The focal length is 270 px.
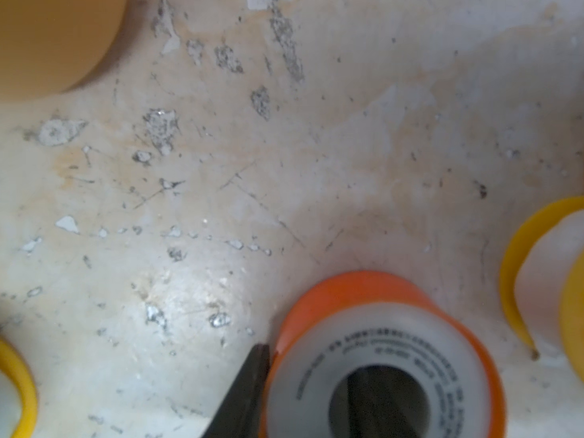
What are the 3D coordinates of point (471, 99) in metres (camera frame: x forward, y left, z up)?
(0.088, -0.061, 0.038)

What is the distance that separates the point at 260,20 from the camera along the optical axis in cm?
8.6

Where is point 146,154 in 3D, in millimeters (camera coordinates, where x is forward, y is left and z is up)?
(93, 50, 21)

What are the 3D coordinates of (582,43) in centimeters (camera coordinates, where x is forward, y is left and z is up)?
(8.4, -9.7, 5.5)

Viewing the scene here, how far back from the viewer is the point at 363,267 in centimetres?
9.6

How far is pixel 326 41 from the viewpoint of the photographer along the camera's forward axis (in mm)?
87

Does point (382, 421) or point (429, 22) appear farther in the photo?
point (429, 22)

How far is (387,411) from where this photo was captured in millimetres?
65

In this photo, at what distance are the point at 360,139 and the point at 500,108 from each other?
48 mm

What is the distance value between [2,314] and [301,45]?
14.0 centimetres

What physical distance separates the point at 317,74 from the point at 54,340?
0.429 feet

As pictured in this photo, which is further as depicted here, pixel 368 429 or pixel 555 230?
pixel 555 230

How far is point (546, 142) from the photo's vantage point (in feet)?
0.292

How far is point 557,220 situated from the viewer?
0.089 m

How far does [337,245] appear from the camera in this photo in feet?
0.311

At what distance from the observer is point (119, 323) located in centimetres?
10.2

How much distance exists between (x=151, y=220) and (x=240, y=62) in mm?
60

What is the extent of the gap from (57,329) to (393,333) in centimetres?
11.8

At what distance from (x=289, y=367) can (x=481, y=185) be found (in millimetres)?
84

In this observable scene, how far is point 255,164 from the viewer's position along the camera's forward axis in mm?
92

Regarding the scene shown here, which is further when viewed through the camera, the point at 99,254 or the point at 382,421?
the point at 99,254
